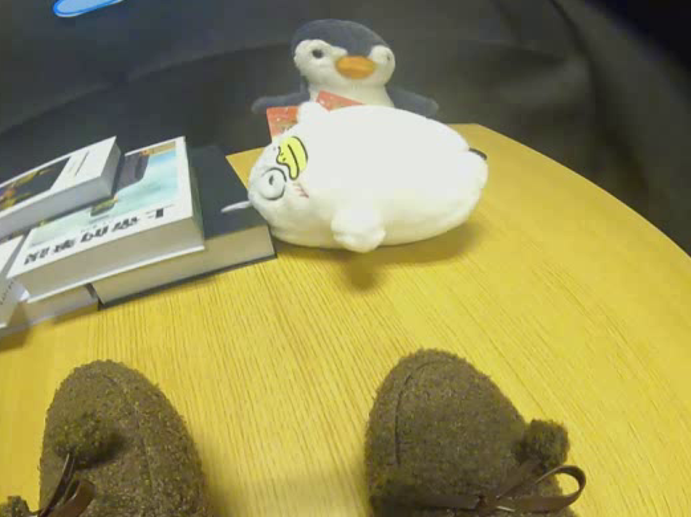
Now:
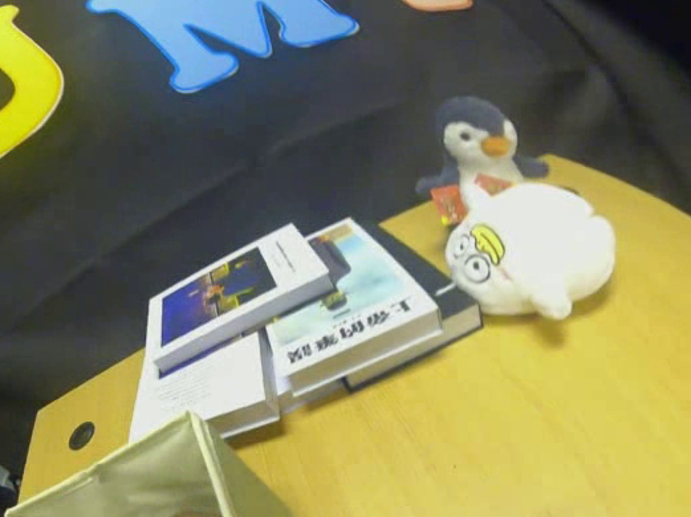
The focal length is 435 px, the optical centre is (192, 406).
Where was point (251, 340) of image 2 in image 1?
[14, 242]
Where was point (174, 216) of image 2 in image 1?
[21, 127]
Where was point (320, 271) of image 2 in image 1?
[96, 174]
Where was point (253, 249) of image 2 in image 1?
[66, 158]
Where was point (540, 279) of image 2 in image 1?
[345, 201]
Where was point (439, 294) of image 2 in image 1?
[223, 210]
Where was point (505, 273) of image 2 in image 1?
[302, 190]
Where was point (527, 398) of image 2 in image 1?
[288, 337]
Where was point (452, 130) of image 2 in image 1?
[305, 47]
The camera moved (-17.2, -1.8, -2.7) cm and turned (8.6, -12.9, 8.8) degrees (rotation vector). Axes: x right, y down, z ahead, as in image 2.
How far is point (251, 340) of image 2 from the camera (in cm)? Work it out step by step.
Same point in image 1: (14, 242)
Lens distortion: too large to triangulate
Estimated depth ≈ 45.4 cm
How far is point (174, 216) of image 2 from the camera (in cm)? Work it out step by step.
Same point in image 1: (21, 127)
Lens distortion: too large to triangulate
Estimated depth ≈ 63.9 cm
